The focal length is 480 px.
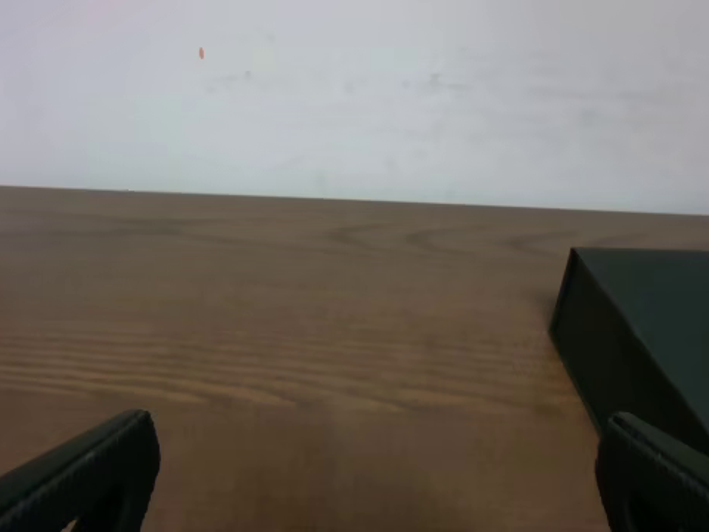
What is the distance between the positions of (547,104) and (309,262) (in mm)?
338

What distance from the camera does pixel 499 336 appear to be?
0.389 metres

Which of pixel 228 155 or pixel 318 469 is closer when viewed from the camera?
pixel 318 469

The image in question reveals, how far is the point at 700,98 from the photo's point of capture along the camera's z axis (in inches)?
21.25

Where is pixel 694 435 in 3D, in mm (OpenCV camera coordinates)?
(158, 78, 213)

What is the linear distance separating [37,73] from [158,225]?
24.3 cm

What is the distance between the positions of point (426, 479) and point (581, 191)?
46.8 cm

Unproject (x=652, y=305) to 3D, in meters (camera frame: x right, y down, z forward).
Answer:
(0.184, 0.024, 0.286)

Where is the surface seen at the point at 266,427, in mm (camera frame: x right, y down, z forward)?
(-56, 104, 309)

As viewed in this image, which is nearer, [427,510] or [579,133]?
[427,510]

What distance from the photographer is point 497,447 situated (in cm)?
29.6

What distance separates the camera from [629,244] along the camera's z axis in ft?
1.739

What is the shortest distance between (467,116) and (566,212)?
0.179 m

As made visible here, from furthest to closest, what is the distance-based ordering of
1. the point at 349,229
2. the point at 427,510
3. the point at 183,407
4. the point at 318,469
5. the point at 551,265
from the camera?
the point at 349,229, the point at 551,265, the point at 183,407, the point at 318,469, the point at 427,510

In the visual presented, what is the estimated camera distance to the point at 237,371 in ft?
1.159

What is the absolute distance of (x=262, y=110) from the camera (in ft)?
1.917

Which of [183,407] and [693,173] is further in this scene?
[693,173]

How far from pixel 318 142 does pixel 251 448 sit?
1.325 ft

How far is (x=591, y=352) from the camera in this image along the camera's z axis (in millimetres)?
316

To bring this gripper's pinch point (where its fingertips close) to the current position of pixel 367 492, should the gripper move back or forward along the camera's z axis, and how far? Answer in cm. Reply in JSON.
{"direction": "forward", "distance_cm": 17.4}

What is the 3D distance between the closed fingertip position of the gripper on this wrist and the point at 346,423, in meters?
0.227

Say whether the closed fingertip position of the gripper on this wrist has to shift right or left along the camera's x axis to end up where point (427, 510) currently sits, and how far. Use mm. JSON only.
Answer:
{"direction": "right", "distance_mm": 37}

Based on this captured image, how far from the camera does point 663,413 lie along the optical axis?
23.6 centimetres

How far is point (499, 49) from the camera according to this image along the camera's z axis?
1.744 ft

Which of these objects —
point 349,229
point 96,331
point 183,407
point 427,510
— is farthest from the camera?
point 349,229

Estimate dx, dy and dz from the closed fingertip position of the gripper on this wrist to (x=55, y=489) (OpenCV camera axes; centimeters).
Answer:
(-4.5, -0.2, -2.6)

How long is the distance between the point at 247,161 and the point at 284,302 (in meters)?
0.263
